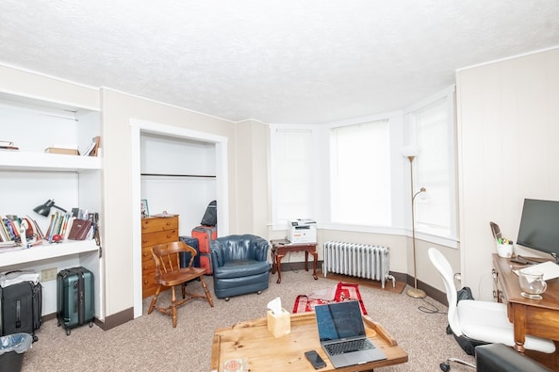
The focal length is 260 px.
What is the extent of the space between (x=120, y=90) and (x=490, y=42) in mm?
3614

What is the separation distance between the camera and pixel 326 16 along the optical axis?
177 centimetres

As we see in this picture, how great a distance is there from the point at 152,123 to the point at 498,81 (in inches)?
147

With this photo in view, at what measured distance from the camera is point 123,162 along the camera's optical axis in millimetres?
3023

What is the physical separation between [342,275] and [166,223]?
2.86m

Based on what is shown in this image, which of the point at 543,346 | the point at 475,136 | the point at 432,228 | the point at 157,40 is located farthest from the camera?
the point at 432,228

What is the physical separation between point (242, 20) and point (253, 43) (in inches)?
11.6

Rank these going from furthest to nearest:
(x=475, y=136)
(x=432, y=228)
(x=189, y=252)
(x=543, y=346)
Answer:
(x=189, y=252) > (x=432, y=228) > (x=475, y=136) > (x=543, y=346)

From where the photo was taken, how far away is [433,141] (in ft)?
11.4

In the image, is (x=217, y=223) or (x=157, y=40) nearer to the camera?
(x=157, y=40)

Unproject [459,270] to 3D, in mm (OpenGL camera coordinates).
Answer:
(2046, -964, -2972)

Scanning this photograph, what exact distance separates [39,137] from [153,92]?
51.2 inches

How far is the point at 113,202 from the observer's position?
292cm

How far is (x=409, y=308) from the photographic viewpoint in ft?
10.2

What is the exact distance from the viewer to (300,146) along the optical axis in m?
4.79

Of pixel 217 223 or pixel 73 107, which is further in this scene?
pixel 217 223

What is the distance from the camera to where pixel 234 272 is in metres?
3.45

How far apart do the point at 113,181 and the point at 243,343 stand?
2265 millimetres

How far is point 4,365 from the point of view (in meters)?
2.00

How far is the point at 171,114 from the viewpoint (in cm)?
356

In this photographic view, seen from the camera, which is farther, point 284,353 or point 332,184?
point 332,184

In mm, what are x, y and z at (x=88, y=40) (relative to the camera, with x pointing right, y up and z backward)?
(-1443, 1102, -2024)

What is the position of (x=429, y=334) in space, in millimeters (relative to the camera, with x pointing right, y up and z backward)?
(1454, -1444, -2537)
